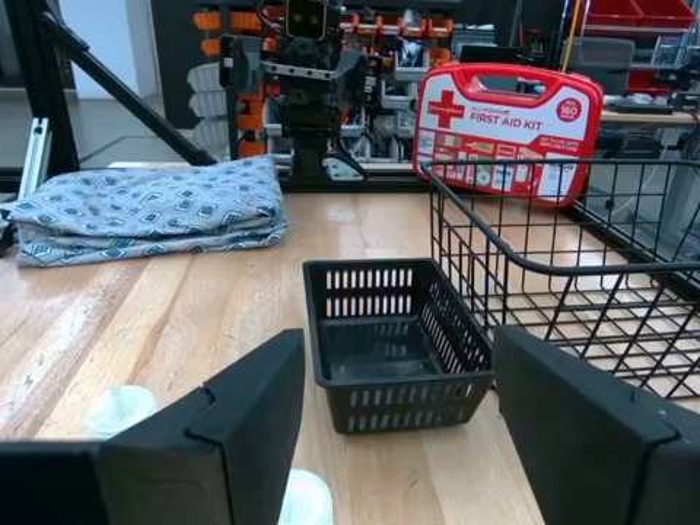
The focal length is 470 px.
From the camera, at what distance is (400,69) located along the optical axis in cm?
216.5

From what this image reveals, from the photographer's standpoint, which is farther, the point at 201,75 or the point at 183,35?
the point at 183,35

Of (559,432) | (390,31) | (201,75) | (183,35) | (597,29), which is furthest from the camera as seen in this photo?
(183,35)

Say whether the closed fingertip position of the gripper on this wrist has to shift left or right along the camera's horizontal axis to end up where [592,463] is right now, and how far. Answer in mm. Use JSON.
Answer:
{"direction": "right", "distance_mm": 25}

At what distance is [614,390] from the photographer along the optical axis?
0.239 feet

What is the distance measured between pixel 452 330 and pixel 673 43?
4039mm

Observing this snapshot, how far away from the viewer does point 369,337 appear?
1.290ft

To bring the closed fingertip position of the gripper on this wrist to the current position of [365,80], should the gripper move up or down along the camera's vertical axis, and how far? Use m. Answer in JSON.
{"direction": "up", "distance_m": 0.220}

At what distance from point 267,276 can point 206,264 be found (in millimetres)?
73

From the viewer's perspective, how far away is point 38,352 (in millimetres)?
366

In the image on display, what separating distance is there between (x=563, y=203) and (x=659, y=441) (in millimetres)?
638

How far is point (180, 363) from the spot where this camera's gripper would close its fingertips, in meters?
0.291

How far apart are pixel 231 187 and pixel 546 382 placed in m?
0.552

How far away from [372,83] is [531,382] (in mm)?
517

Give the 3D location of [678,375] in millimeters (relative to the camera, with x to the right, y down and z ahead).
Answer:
(252, 87, 361)

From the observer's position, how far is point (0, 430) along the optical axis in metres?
0.294

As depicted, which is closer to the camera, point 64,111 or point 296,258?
point 296,258

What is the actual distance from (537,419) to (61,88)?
2.490 ft

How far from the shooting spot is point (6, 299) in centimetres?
43.3

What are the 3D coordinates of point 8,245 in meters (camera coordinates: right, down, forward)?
(-0.377, -0.019, 0.525)

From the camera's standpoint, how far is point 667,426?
6.2 centimetres

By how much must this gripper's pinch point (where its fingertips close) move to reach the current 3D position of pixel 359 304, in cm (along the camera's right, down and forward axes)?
(-0.3, 1.6, 30.1)

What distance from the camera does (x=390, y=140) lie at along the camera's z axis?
2.392m

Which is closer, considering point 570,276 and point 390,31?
point 570,276

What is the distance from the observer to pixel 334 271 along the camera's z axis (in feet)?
1.303

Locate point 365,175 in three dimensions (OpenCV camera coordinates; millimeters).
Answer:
(24, -137, 757)

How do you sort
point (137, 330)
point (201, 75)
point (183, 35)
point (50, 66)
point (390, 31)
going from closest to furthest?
point (137, 330) → point (50, 66) → point (390, 31) → point (201, 75) → point (183, 35)
